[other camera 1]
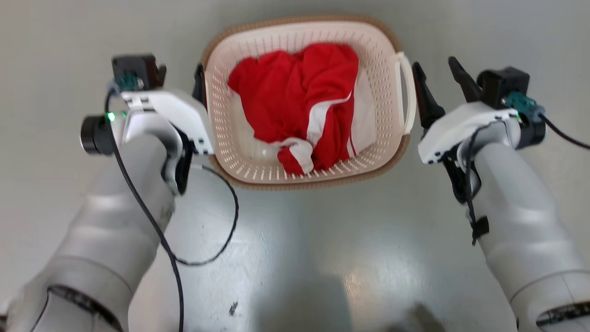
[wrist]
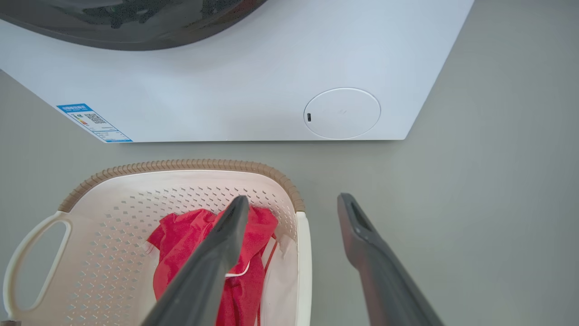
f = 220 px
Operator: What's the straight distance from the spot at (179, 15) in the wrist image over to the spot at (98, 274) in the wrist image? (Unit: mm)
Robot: approx. 314 millimeters
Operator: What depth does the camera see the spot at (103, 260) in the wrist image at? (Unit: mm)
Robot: approx. 273 millimeters
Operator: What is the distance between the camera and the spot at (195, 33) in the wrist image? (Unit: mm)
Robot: approx. 238 millimeters
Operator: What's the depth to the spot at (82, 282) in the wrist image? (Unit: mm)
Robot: approx. 247 millimeters
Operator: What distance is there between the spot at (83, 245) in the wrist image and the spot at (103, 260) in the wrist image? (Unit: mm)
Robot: approx. 31 millimeters
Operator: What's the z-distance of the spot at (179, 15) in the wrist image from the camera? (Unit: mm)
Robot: approx. 222 millimeters
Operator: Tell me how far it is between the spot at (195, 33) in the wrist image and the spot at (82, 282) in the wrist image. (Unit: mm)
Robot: approx. 311 millimeters
